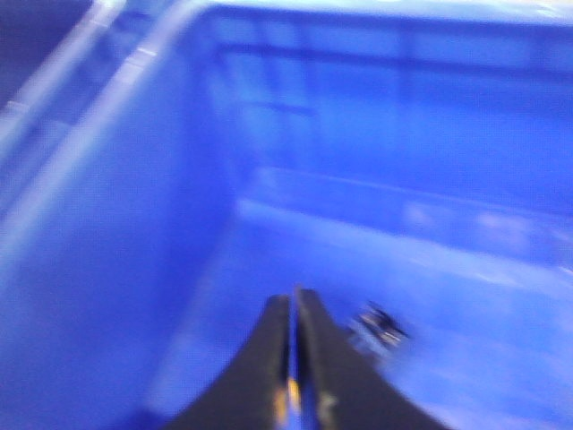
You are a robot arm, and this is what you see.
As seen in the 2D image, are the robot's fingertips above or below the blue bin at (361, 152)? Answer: below
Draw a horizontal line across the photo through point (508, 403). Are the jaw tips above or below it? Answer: above
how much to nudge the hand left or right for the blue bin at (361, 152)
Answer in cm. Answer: right: 5.5
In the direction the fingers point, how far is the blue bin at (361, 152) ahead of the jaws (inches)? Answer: 8.5
